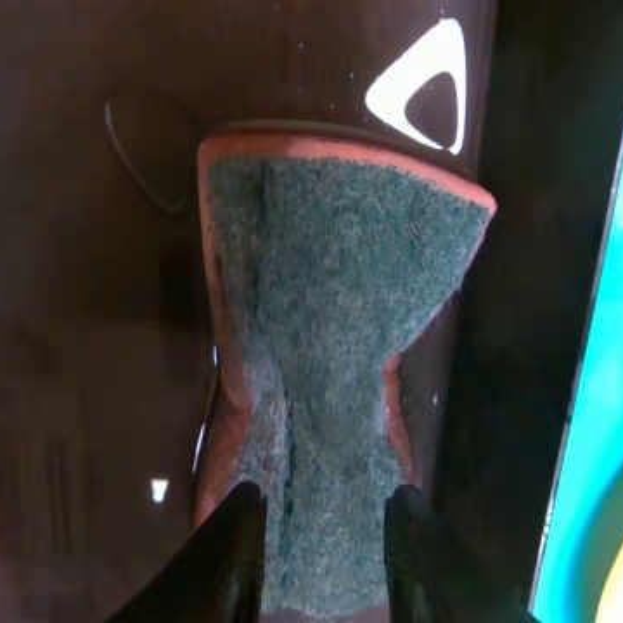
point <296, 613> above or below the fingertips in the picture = Below.
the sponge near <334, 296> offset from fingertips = 0 cm to the right, 3 cm up, 2 cm forward.
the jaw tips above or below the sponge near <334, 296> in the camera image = Below.
